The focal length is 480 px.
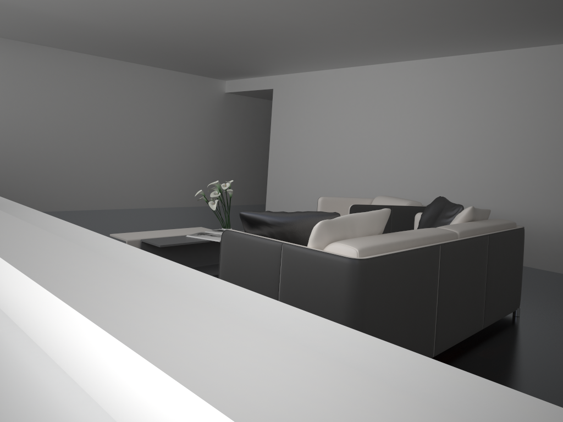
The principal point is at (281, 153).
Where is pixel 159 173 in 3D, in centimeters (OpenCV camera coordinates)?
(-220, 37, 870)

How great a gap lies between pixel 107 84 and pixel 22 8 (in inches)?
108

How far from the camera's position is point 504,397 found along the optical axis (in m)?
0.44

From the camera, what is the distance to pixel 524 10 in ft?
14.1

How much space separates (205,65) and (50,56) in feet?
7.75

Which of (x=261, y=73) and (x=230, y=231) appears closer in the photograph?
(x=230, y=231)

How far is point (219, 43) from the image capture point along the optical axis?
20.9 feet

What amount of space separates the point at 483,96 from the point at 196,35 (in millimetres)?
3613

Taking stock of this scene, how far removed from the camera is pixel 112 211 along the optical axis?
7.84 meters

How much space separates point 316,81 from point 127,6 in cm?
367

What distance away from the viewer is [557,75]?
5343 mm

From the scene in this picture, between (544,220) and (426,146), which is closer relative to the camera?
(544,220)

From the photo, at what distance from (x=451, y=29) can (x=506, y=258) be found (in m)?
2.65

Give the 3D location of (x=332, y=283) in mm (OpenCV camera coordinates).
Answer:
(223, 575, 2127)

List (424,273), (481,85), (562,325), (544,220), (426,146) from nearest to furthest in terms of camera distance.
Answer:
(424,273)
(562,325)
(544,220)
(481,85)
(426,146)

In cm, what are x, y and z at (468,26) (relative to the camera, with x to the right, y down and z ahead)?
(189, -128, 489)

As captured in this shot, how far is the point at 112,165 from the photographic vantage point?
319 inches

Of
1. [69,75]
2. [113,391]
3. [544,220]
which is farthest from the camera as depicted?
[69,75]

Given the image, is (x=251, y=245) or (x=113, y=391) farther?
(x=251, y=245)

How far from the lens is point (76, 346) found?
1.39ft

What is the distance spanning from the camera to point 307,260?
2232 millimetres

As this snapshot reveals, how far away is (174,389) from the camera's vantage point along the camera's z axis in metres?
0.31

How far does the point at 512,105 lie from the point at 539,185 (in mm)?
979
